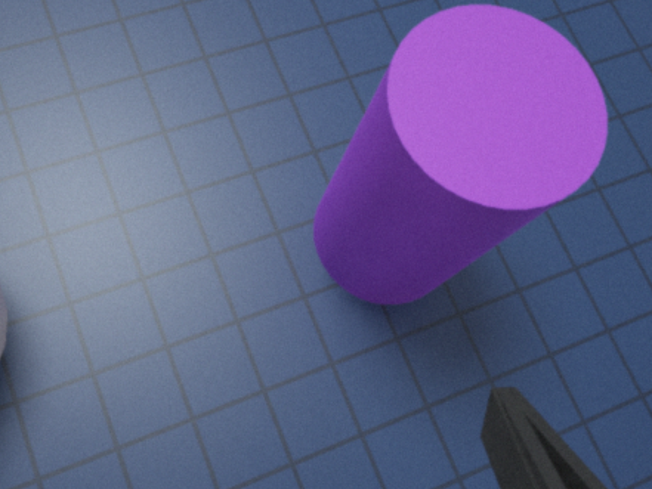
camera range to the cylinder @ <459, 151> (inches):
4.5
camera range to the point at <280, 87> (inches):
7.7
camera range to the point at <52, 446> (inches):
6.0
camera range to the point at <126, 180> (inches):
6.9
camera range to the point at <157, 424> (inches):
6.2
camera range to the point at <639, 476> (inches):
7.1
